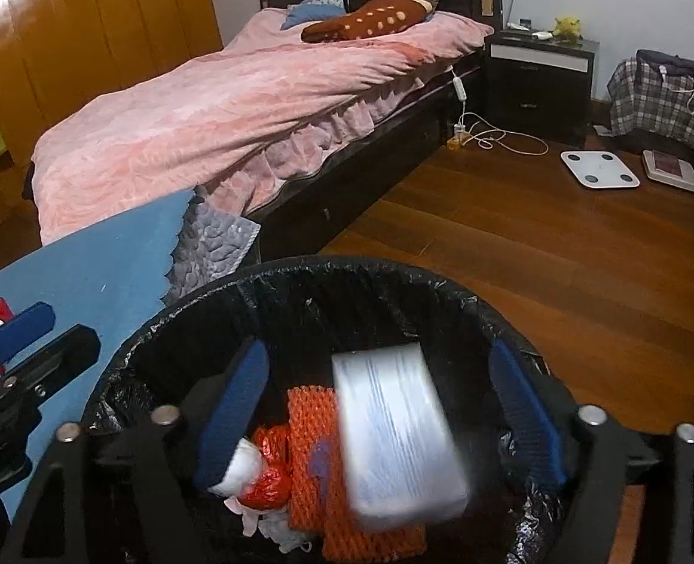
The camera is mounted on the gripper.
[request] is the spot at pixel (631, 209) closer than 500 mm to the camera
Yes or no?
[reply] no
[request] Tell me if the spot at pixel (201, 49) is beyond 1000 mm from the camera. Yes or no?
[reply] yes
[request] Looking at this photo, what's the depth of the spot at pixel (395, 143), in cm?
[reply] The spot at pixel (395, 143) lies at roughly 120.2 cm from the camera.
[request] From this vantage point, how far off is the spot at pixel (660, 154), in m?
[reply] The spot at pixel (660, 154) sits 1.092 m from the camera.
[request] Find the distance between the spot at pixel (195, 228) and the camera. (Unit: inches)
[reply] The estimated depth of the spot at pixel (195, 228) from the camera is 20.0 in.
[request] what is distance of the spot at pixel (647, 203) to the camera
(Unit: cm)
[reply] Seen from the camera, the spot at pixel (647, 203) lies at a depth of 97.0 cm.
